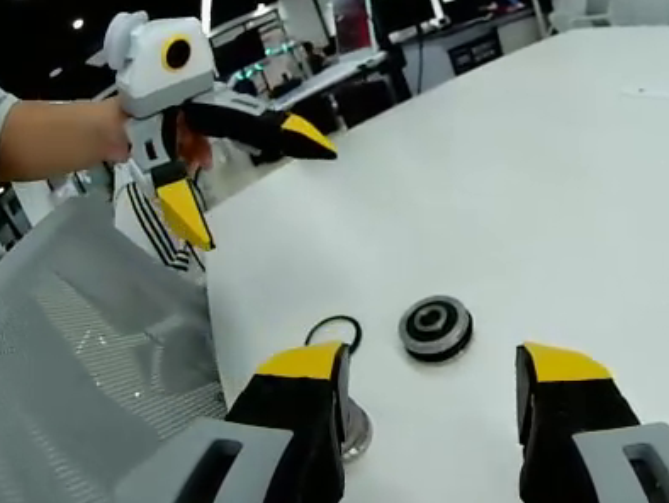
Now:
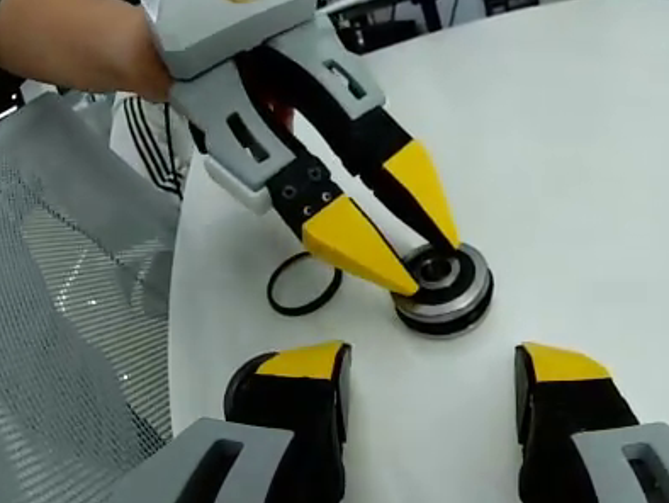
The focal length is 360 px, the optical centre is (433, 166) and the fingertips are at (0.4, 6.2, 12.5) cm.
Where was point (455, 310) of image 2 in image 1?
[447, 342]
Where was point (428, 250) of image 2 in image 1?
[423, 305]
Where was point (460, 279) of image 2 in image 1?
[448, 321]
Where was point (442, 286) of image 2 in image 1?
[435, 328]
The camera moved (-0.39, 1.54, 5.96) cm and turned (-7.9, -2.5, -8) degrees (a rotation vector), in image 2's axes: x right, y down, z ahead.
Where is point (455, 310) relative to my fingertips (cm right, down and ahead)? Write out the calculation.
Same point in image 1: (447, 342)
Lens distortion: too large to triangulate
Depth ~ 12.6 cm
Right of the camera ~ 0.8 cm
Down from the camera ~ 5.3 cm
Offset = (right, down, depth) - fingertips = (0.8, 5.3, 12.6) - (0.4, 6.2, 12.5) = (0.4, -0.9, 0.1) cm
Would the fingertips close on that exact spot? yes
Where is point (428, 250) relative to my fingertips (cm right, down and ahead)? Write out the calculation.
Same point in image 1: (423, 305)
Lens distortion: small
With the camera's turn undone = (423, 305) rotated by (7.9, 2.5, 8) degrees = (424, 249)
Disparity in x = 424 - 428 = -4 px, too small to triangulate
Depth ~ 15.3 cm
Right of the camera = (x - centre x) * depth / focal length = (428 - 433) * 15.3 / 360 = -0.2 cm
Down from the camera = (y - centre y) * depth / focal length = (250 - 166) * 15.3 / 360 = 3.6 cm
Offset = (right, down, depth) - fingertips = (-0.2, 3.6, 15.3) - (0.4, 6.2, 12.5) = (-0.6, -2.6, 2.8) cm
Would the fingertips close on that exact spot? no
